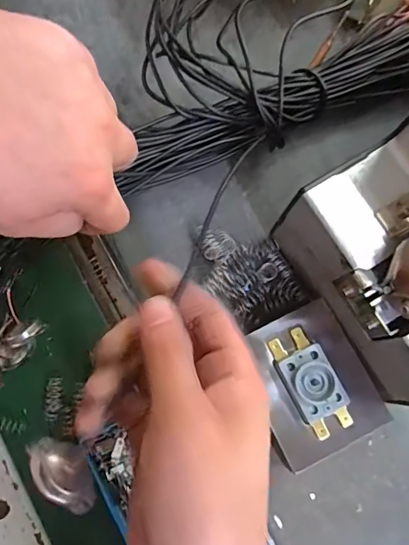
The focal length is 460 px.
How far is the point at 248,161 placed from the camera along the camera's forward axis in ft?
1.05

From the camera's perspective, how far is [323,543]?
281 mm

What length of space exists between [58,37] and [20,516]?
289mm

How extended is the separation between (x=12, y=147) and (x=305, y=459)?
22.1 centimetres

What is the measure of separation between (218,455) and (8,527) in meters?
0.21

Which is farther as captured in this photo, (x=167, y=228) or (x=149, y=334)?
(x=167, y=228)

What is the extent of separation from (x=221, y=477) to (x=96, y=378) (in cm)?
6.5

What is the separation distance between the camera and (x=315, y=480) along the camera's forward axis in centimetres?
28.7

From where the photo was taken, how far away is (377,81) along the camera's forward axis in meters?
0.30

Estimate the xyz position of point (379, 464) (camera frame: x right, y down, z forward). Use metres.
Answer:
(0.105, 0.117, 0.291)

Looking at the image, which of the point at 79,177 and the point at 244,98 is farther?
the point at 244,98

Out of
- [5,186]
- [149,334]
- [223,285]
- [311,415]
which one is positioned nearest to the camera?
[5,186]

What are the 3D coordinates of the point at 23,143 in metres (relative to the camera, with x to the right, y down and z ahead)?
(-0.067, -0.048, 0.166)

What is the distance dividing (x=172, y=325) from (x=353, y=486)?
171 mm

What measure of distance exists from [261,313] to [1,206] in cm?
17.2

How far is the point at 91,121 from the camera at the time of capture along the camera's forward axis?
19.0 cm

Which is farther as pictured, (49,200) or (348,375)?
(348,375)

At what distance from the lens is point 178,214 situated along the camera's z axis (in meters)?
0.32

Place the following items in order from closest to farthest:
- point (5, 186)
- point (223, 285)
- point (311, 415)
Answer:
point (5, 186), point (311, 415), point (223, 285)

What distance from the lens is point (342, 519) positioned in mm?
284

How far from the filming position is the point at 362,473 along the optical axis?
0.29 meters

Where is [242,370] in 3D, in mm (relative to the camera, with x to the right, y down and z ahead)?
(15, 41, 198)

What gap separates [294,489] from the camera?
0.937 feet
